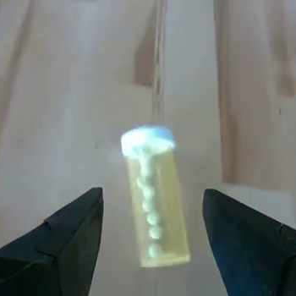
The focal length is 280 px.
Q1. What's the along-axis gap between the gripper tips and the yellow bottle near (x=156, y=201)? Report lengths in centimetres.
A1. ~2.9 centimetres

